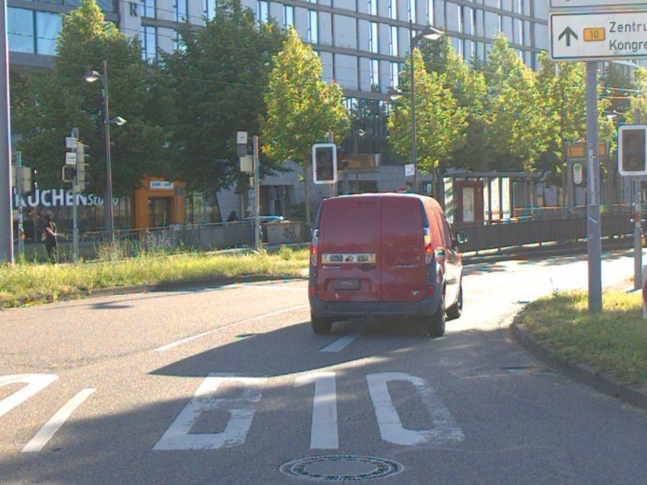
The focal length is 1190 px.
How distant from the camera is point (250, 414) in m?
9.47

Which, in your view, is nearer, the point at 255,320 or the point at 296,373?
the point at 296,373

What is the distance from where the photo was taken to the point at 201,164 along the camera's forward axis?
2469 inches

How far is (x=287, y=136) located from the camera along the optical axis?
48.1 meters

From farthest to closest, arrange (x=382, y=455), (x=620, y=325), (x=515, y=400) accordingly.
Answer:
(x=620, y=325) > (x=515, y=400) > (x=382, y=455)

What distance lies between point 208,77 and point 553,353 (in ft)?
165

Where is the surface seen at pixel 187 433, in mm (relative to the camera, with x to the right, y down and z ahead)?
(-986, 1314, 8685)

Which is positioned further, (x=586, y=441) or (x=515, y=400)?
(x=515, y=400)

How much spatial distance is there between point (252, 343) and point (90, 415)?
5.10m

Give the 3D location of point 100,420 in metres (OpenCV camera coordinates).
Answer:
(-1.71, 1.30, 9.26)

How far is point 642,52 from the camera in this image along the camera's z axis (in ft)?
56.5

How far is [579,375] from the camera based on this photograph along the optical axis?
1139 centimetres

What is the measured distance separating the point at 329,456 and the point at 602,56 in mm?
11001

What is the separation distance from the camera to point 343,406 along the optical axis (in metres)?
9.92

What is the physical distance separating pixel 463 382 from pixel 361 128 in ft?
136

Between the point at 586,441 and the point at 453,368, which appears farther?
the point at 453,368

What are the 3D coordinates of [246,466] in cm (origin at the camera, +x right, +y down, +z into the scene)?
(-48, 134, 750)

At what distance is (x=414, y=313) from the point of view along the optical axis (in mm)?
14625

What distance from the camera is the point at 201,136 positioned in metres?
61.2

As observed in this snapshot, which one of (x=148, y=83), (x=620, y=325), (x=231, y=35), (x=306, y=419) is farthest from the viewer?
(x=231, y=35)

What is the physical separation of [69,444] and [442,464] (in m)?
2.67

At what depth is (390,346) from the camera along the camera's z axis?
46.8ft

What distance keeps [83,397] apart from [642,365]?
4.97 meters
